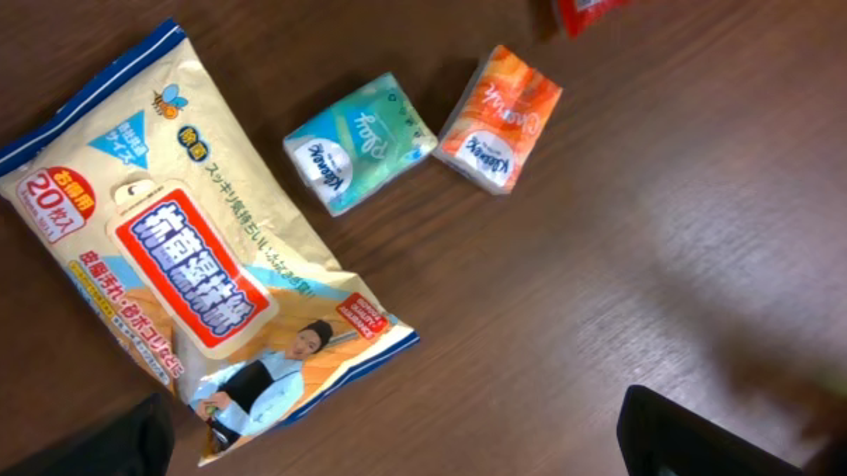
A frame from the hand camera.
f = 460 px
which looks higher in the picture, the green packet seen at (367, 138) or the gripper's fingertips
the green packet seen at (367, 138)
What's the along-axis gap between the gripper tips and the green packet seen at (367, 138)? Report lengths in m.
around 0.194 meters
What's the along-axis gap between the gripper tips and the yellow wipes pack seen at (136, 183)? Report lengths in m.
around 0.161 meters
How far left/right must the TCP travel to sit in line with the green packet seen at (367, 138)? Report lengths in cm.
left 1.7 centimeters
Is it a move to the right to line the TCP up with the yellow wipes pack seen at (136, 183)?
no
